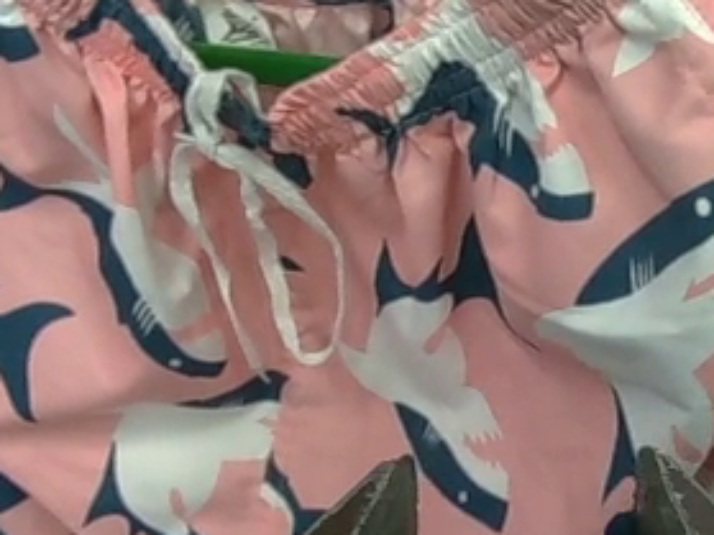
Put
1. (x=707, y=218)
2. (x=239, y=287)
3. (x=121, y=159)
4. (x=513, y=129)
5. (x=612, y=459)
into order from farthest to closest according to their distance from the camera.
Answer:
(x=239, y=287), (x=121, y=159), (x=612, y=459), (x=513, y=129), (x=707, y=218)

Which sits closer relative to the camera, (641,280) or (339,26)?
(641,280)

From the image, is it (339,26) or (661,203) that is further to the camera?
(339,26)

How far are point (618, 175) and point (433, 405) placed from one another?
6.22 inches

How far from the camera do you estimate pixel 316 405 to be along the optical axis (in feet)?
1.406

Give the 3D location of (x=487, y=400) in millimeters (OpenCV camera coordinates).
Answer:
(49, 49, 369)

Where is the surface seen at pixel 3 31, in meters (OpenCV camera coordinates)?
(-0.111, -0.075, 0.353)

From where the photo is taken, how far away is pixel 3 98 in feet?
1.196

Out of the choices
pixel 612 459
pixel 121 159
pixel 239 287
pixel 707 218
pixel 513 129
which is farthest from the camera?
pixel 239 287

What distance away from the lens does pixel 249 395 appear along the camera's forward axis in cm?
43.3

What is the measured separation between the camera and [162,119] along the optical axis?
35.2 cm

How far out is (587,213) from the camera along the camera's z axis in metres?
0.273

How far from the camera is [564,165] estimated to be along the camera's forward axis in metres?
0.274

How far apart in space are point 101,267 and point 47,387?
0.215 feet

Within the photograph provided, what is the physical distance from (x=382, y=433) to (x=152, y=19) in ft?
0.609

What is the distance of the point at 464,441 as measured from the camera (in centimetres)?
38.8

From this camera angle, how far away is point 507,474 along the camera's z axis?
0.372 m

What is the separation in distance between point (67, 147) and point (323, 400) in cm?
14.0

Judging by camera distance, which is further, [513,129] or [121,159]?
[121,159]

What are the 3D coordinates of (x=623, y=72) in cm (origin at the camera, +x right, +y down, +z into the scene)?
(7.0, -5.1, 26.0)

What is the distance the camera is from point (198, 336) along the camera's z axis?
39.7cm

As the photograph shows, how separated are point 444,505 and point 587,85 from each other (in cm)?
20.1

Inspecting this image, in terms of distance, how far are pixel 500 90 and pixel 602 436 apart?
12.0cm
